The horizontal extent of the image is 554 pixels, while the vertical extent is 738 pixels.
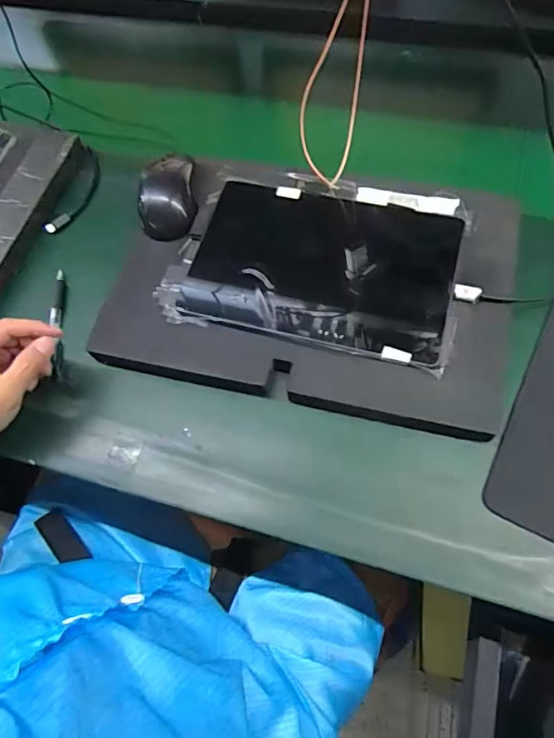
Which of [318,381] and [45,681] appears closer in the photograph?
[45,681]

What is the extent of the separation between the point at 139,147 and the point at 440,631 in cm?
84.7

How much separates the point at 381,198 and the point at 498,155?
0.195m

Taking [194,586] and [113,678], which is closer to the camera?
[113,678]

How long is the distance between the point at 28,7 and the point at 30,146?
37.4 cm

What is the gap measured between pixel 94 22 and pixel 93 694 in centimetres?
89.0

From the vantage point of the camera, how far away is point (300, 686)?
49.4cm

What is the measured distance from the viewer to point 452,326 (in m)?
0.447

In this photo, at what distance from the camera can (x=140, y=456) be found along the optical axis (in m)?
0.456

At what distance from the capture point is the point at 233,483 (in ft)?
1.459

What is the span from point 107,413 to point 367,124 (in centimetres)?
45.3

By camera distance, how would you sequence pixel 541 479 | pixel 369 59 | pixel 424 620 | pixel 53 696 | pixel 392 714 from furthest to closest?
pixel 392 714, pixel 424 620, pixel 369 59, pixel 541 479, pixel 53 696

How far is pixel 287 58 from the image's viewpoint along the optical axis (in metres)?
0.730

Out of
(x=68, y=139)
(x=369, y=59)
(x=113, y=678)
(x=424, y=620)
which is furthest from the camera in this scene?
(x=424, y=620)

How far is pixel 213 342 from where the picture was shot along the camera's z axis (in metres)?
0.465

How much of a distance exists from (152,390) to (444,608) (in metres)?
0.620

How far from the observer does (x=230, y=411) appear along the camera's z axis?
46.6cm

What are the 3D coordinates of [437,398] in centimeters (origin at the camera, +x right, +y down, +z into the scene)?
(13.8, 2.5, 42.6)

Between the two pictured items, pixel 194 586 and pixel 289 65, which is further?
pixel 289 65

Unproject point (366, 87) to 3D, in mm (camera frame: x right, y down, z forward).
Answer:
(133, -415, 729)

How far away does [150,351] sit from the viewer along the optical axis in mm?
468

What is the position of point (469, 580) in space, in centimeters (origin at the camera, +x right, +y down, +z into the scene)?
(15.1, 16.6, 38.8)

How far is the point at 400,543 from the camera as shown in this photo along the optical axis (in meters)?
0.409
